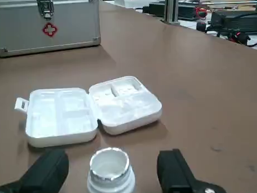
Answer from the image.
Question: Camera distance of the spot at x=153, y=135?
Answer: 247 millimeters

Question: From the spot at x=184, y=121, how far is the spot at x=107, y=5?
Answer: 1324 millimeters

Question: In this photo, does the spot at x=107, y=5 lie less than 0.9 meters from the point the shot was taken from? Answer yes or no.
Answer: No

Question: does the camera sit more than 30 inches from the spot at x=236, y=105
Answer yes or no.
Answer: No

